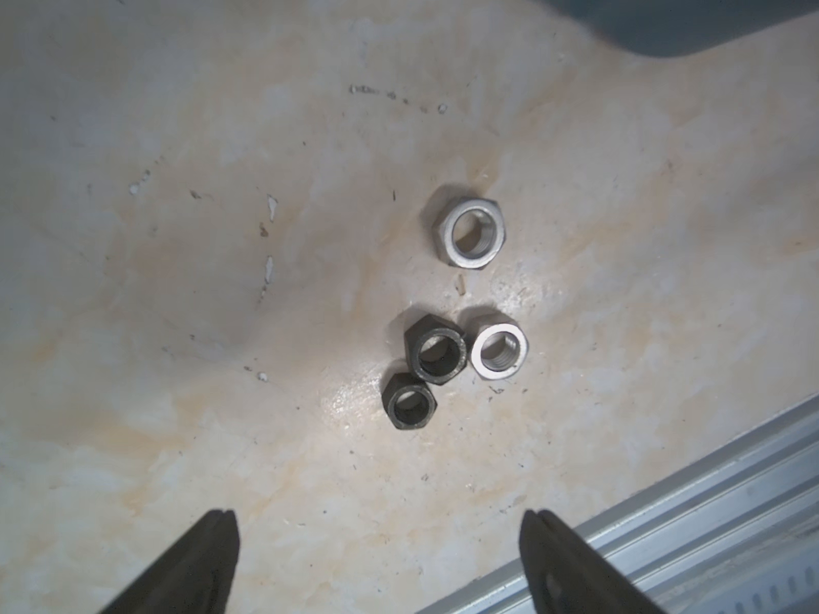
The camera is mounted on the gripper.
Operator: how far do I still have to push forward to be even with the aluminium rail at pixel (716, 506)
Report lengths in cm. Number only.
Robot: 6.6
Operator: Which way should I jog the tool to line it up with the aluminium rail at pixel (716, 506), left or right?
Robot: right
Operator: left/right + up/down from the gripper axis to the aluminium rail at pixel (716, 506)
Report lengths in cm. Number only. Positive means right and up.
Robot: (19.4, -8.2)
